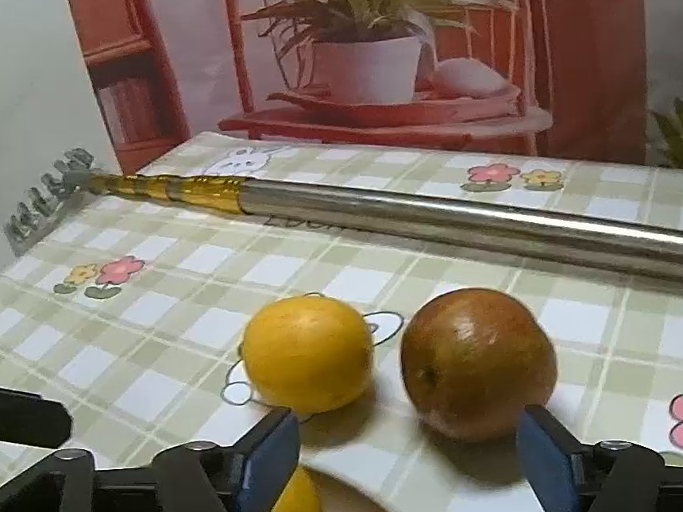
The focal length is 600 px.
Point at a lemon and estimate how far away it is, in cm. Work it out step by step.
Location: (306, 348)
Endpoints: (244, 366), (372, 343)
Apparent size = √((372 - 244)² + (366 - 343)²) = 130 px
True size ≈ 6.0 cm
Depth = focal length · true size / apparent size = 600 · 6.0 / 130 = 27.7 cm
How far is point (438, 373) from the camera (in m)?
0.23
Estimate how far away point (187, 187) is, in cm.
49.7
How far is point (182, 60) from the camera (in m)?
0.79
